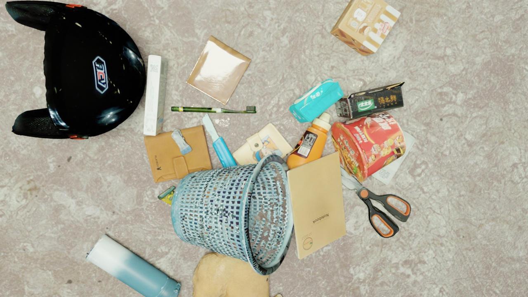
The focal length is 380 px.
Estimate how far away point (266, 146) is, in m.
0.832
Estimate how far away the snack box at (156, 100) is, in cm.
78.0
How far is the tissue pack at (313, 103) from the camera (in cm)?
77.9
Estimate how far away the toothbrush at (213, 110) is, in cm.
82.8
